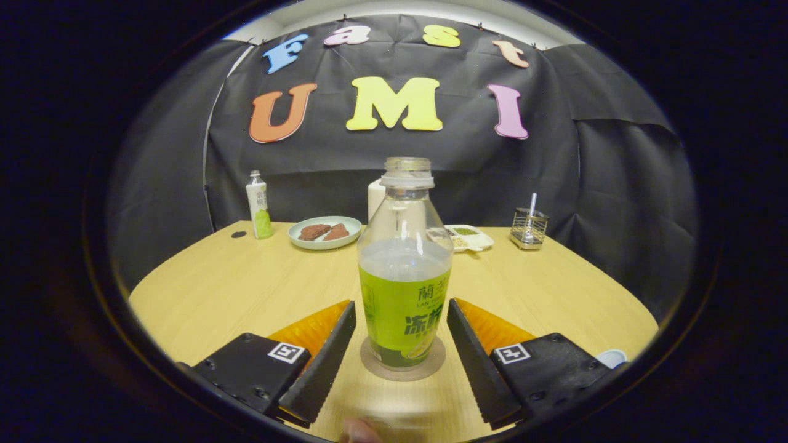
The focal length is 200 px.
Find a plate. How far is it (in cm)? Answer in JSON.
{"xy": [316, 245], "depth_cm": 41.2}
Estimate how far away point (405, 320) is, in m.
0.12
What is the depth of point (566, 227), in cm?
69.2
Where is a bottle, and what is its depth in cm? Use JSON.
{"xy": [406, 248], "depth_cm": 11.1}
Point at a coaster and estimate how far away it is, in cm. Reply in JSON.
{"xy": [417, 373], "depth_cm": 14.8}
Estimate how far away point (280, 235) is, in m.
0.49
